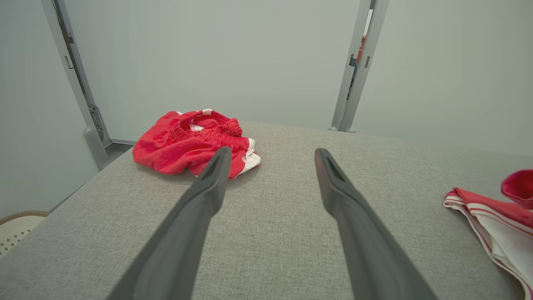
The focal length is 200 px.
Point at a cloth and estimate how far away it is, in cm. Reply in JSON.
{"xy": [189, 146], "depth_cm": 27.7}
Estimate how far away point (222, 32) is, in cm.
64.4
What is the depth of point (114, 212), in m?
0.237
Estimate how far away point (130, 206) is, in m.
0.244
